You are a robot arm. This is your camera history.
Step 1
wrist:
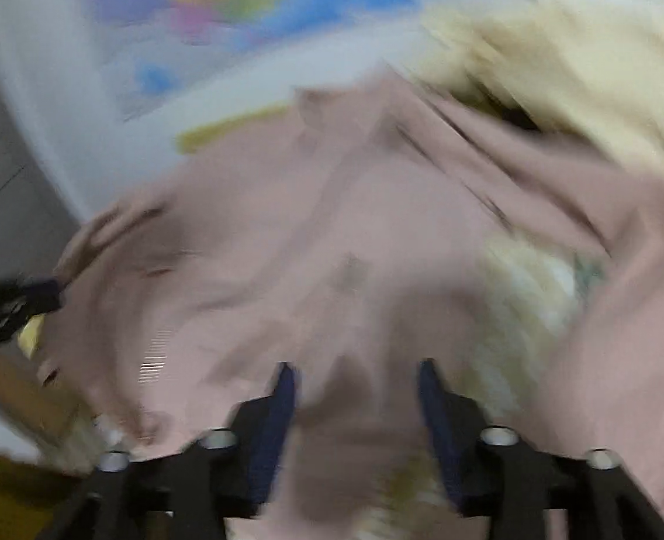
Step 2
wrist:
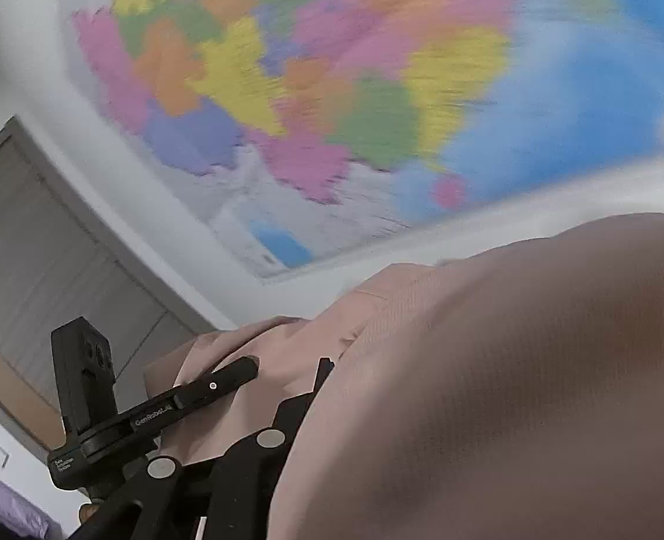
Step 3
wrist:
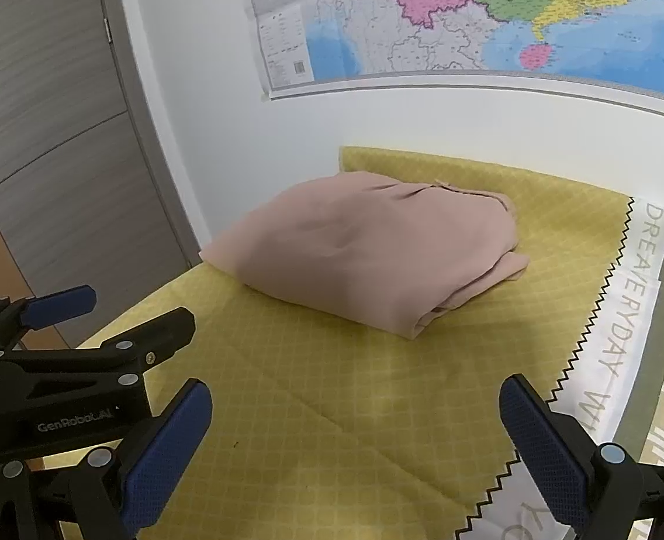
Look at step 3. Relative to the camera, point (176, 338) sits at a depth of 148 mm.
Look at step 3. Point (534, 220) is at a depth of 348 mm.
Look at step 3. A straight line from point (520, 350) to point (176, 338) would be 211 mm long.
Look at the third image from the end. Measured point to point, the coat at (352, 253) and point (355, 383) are 114 mm apart.
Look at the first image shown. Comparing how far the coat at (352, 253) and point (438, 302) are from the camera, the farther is the coat at (352, 253).
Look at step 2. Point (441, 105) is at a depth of 218 mm.
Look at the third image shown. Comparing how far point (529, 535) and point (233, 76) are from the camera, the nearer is point (529, 535).
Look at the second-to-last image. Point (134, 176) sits 735 mm from the camera.
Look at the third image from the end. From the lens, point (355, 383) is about 197 mm away.
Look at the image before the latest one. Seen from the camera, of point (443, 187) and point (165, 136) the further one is point (165, 136).
